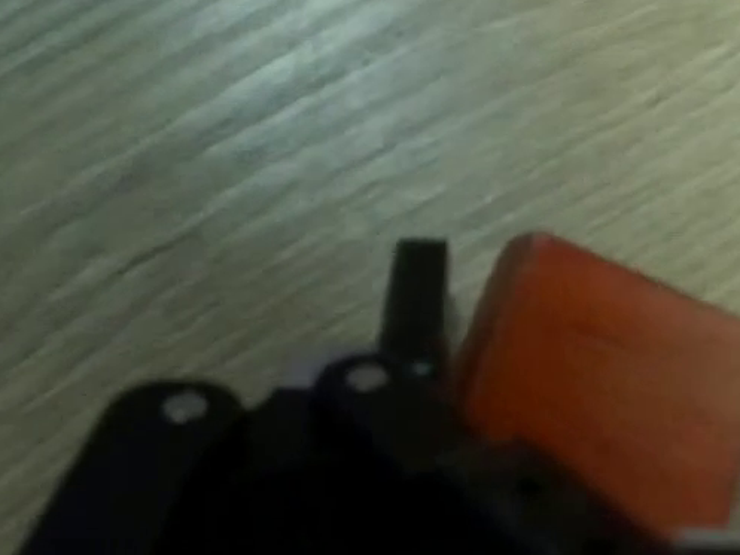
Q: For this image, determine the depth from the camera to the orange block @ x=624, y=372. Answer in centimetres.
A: Roughly 16 cm.
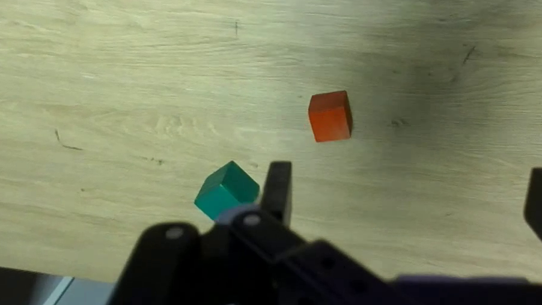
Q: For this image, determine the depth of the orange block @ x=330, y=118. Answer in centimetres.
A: Roughly 47 cm.
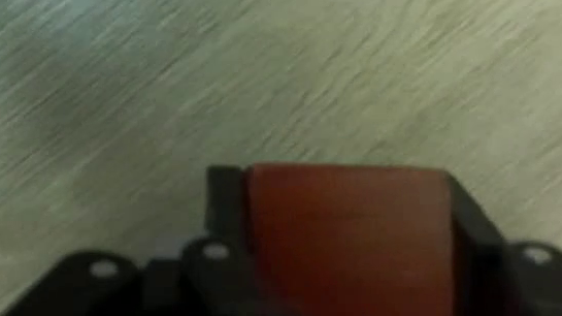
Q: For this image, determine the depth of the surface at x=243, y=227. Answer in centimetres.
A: Roughly 14 cm.
